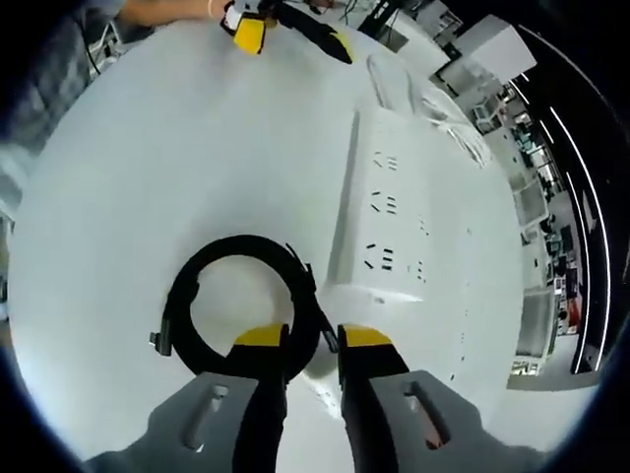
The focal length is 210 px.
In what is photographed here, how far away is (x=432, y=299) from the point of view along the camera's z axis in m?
0.206

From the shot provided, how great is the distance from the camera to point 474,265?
26.0 centimetres

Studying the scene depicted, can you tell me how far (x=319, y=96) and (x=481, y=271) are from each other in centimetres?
36.9

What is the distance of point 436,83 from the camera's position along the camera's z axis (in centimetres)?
239.8

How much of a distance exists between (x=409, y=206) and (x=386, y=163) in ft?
0.156

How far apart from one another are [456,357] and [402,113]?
15.11 inches

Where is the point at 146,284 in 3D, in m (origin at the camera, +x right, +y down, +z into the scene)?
(-0.117, 0.033, 0.107)

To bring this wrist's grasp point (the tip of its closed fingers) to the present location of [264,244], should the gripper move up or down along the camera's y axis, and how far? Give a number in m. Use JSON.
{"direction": "up", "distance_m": 0.050}

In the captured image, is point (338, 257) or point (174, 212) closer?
point (174, 212)

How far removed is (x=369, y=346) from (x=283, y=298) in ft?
0.261

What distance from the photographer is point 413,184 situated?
0.626 ft

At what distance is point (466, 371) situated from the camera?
21.8cm

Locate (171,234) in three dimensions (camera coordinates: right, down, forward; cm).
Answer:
(-10.0, -0.2, 12.2)

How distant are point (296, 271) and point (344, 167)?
0.119m

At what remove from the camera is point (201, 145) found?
0.141m

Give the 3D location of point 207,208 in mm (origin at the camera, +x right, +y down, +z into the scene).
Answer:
(-77, -20, 137)

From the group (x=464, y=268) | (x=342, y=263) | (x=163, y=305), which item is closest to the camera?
(x=163, y=305)

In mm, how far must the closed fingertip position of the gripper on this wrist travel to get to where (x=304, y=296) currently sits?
24

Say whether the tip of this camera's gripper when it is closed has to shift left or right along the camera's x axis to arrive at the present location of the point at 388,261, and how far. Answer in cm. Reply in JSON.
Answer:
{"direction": "right", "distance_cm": 4.7}

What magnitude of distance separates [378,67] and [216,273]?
0.435 meters

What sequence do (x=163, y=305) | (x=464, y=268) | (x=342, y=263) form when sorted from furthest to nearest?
(x=464, y=268) > (x=342, y=263) > (x=163, y=305)

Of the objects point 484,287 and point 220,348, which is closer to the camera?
point 220,348

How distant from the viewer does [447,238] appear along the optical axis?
0.237m

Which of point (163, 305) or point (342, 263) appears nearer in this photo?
point (163, 305)

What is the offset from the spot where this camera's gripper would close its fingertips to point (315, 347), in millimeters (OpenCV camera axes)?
(-10, 16, -7)

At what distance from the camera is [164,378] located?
0.096m

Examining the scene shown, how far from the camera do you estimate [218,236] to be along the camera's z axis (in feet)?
0.449
